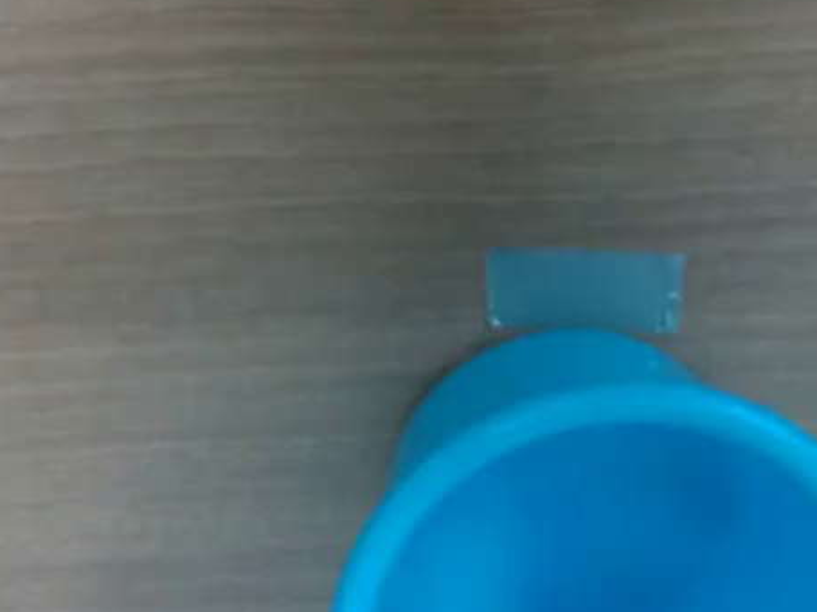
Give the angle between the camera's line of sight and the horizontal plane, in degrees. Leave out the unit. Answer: 77
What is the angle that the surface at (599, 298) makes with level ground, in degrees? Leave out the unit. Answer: 1
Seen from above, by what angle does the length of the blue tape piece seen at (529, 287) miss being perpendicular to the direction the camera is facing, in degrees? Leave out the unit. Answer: 1
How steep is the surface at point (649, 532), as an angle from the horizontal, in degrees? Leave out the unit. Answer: 8
